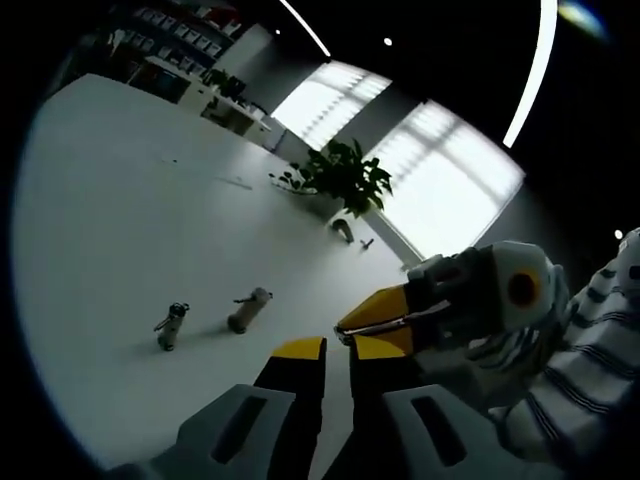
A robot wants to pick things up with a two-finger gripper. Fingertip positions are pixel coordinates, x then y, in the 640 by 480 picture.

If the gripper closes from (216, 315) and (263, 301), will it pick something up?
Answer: Yes

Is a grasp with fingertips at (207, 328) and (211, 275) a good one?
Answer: No

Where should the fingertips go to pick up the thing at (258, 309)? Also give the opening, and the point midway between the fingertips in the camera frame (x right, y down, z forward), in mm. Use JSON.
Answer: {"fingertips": [[245, 287], [245, 333]], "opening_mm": 65, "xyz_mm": [-98, 70, 210]}

